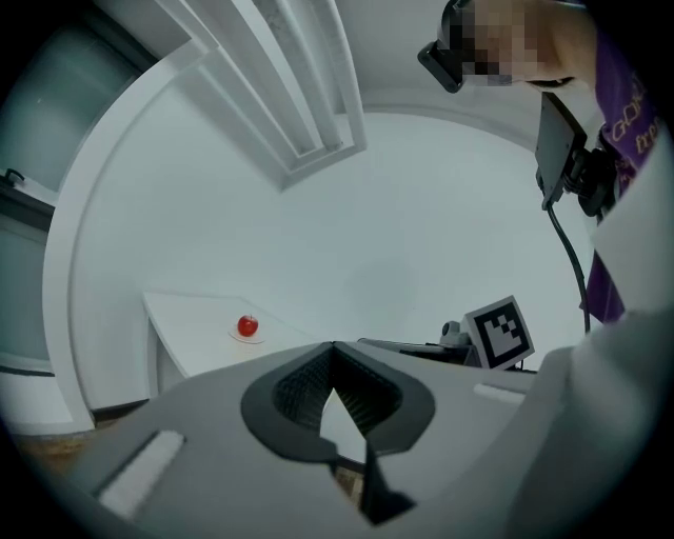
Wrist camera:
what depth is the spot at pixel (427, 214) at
It's 30.5 in away.

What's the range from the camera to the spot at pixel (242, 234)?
About 34.2 in from the camera.

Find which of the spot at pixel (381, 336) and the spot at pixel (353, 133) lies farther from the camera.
That would be the spot at pixel (353, 133).

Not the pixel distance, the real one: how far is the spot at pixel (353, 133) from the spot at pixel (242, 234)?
approx 37.4 in

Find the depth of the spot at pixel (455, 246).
I'd say 27.8 in.

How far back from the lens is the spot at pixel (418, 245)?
That's 29.8 in.

